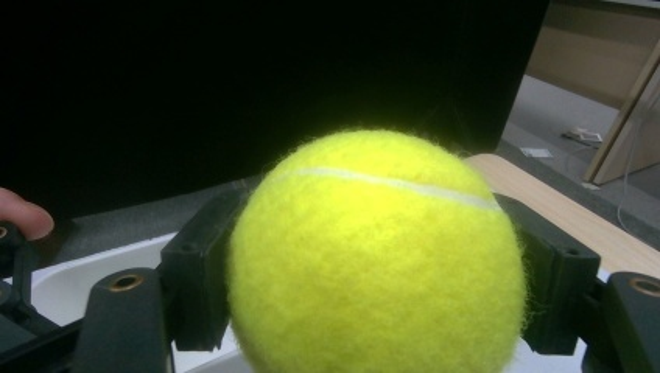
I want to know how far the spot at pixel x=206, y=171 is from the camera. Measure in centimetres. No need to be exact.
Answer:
120 cm.
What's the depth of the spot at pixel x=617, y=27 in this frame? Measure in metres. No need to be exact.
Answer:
1.23 m.
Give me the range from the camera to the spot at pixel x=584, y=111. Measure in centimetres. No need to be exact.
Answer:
205 cm.
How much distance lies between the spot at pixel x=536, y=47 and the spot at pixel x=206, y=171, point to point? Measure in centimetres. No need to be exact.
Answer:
153 cm.
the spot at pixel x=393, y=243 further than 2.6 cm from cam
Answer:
Yes.
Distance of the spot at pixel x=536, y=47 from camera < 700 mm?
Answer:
No.
